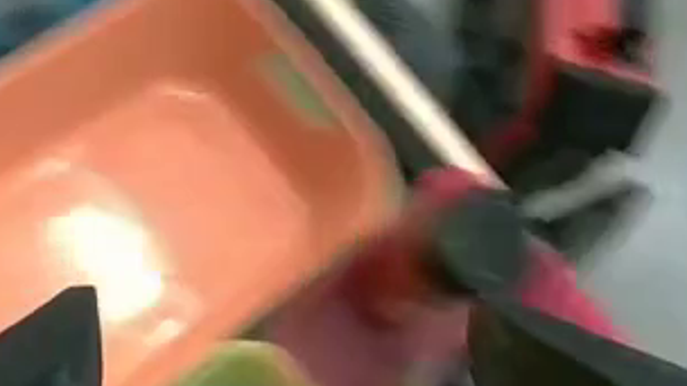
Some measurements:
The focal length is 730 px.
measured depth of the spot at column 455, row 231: 29.2 cm.
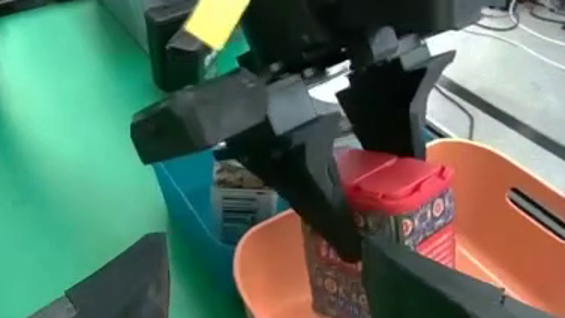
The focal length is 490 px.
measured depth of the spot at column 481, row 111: 201.3 cm.
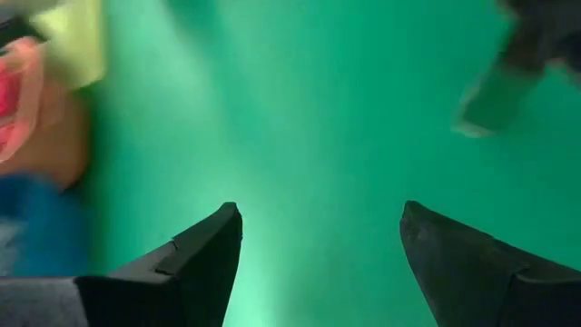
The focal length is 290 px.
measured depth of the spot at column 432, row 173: 26.3 cm.
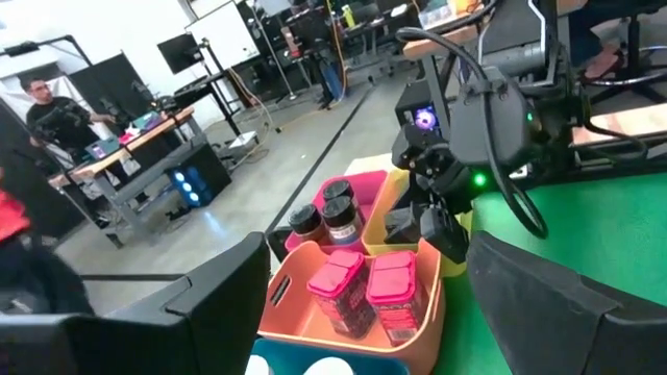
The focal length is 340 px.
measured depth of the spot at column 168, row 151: 360.0 cm.
